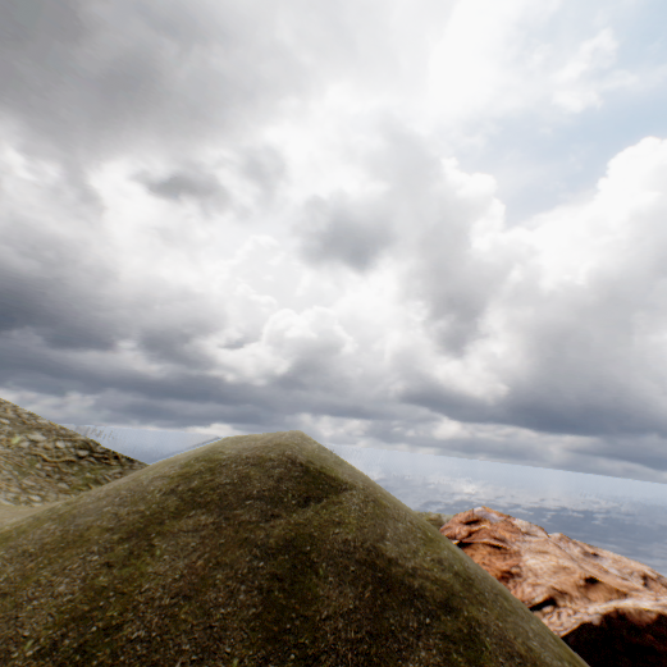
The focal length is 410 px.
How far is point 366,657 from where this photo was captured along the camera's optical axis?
639 centimetres

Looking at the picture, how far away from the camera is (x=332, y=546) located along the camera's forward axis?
816 cm

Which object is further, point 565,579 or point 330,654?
point 565,579

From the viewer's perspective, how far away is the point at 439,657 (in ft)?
22.0

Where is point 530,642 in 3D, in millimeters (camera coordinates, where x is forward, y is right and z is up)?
(8038, 3844, -5995)

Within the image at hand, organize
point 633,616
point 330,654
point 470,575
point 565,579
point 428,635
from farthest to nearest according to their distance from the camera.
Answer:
1. point 565,579
2. point 633,616
3. point 470,575
4. point 428,635
5. point 330,654

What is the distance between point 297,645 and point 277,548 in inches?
68.7

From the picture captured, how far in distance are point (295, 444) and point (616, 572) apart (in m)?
39.0

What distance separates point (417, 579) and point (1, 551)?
785cm

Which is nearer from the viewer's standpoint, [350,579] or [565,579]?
[350,579]

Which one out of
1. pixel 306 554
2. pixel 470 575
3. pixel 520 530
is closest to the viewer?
pixel 306 554

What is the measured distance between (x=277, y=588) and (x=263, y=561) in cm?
58

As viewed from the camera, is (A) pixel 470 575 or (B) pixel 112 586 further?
(A) pixel 470 575

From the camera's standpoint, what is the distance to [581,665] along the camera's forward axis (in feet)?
29.8

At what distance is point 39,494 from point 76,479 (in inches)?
139

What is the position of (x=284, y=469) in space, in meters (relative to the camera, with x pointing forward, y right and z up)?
(10.15, -1.13, -3.31)

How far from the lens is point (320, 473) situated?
10.4 m

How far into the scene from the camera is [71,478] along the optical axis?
99.3 feet

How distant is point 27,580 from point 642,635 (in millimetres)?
16918

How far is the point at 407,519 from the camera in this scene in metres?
10.0

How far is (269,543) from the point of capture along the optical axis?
8065 mm

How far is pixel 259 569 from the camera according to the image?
297 inches

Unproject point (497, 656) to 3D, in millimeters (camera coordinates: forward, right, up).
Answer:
(7085, 2804, -5487)
